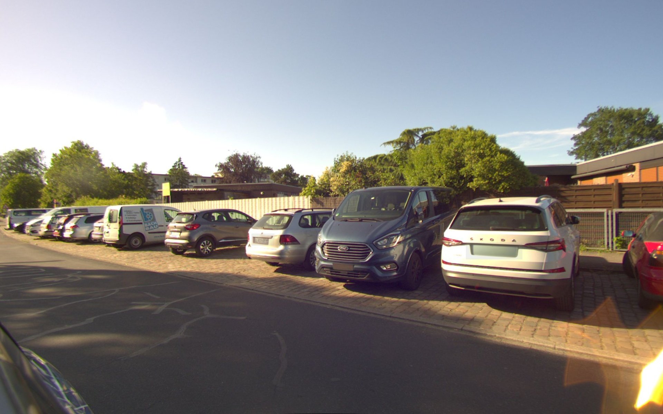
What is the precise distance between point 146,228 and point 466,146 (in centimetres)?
1276

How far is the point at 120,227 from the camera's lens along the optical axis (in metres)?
13.5

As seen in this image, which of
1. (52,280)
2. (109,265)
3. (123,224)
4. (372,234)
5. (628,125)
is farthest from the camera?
(628,125)

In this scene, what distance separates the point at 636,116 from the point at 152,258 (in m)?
72.9

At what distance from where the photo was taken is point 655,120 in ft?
183

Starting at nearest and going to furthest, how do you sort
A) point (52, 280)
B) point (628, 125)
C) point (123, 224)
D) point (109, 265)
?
point (52, 280)
point (109, 265)
point (123, 224)
point (628, 125)

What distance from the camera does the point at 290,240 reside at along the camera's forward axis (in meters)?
7.90

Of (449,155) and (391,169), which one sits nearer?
(449,155)

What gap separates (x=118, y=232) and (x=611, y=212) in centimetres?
1645

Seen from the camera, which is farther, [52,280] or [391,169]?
[391,169]

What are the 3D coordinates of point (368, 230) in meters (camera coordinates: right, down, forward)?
(0.74, 0.42, 6.02)

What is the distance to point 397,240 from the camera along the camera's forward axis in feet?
19.8

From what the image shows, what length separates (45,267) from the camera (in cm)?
987

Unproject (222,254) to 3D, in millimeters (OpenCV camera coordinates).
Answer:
(-3631, 1654, 12049)

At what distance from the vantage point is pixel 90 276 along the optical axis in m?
8.34

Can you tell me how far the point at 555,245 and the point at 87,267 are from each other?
36.1 ft

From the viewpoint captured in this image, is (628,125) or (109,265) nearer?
(109,265)

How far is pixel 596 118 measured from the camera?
2386 inches

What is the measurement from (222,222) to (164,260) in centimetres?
216

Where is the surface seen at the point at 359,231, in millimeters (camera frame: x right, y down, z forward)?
(595, 444, 6141)

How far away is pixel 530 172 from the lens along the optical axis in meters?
10.7

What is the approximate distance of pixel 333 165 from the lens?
16.9 meters

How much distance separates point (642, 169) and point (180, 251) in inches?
708
